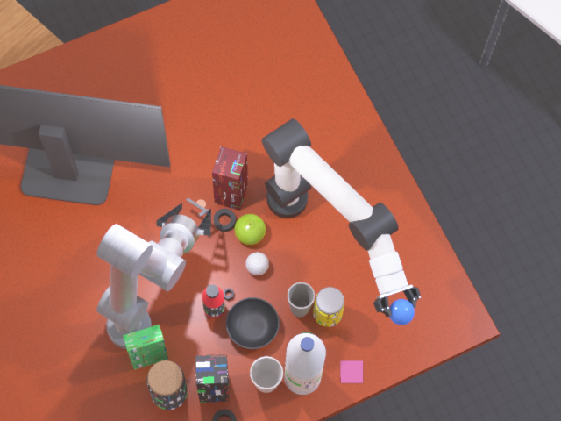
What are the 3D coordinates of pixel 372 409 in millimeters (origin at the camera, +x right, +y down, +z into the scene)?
(265, 573, 3760)

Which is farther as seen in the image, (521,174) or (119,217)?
(521,174)

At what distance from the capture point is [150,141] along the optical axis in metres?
3.047

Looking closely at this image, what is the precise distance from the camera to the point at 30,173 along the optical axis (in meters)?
3.288

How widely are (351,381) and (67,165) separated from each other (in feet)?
2.845

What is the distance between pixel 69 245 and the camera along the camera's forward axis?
3232 millimetres

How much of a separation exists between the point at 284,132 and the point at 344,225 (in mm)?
411

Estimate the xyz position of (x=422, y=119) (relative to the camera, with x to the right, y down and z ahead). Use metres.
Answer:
(0.444, -0.285, 4.088)

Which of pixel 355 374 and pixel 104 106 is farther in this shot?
pixel 355 374

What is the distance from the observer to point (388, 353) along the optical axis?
10.332ft

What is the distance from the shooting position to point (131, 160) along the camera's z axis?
10.404ft

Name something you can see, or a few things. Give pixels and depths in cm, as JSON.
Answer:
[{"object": "cup", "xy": [301, 298], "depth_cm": 318.2}, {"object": "jar", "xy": [166, 385], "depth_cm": 295.9}]

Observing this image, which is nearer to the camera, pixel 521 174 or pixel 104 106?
pixel 104 106

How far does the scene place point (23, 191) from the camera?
327.0cm

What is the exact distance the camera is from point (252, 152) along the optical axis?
333.0 centimetres

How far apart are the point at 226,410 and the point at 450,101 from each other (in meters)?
1.477

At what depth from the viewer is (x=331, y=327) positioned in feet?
10.399

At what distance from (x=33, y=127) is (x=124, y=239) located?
495 mm
